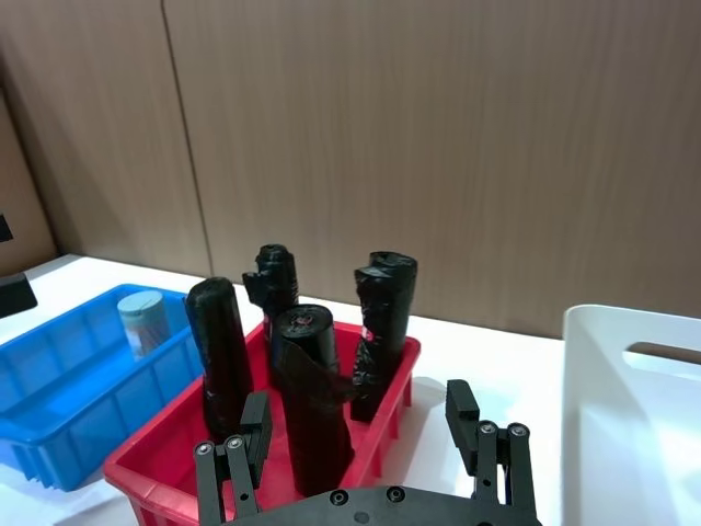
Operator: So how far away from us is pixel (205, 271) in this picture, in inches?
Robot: around 29.6 in
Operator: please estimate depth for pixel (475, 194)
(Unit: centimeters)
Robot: around 52.0 cm
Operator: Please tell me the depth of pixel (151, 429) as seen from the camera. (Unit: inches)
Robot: around 13.2 in
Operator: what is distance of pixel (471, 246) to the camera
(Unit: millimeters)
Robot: around 549 mm
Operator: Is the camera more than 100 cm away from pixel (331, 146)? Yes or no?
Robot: no
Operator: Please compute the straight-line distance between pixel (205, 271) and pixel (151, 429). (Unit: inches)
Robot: around 17.4 in
